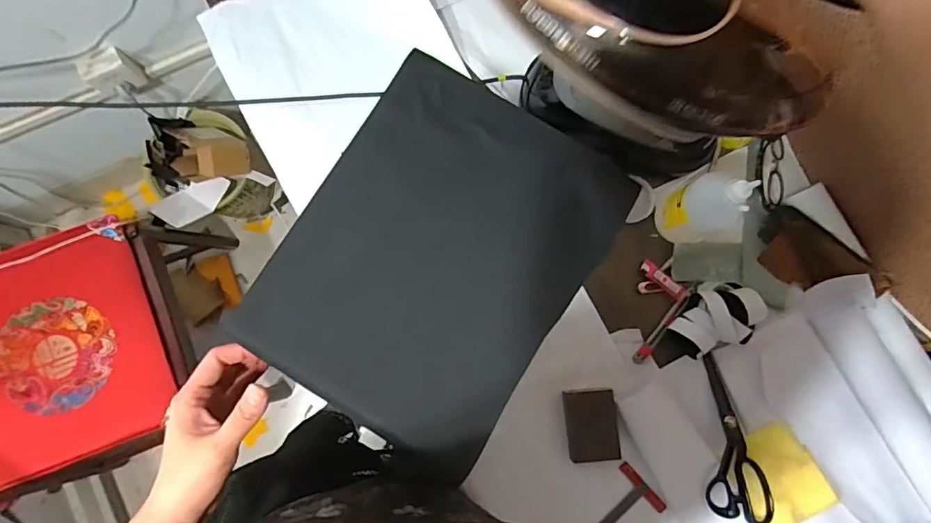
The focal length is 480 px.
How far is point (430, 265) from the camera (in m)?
0.359
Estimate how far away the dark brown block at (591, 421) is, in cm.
69.5
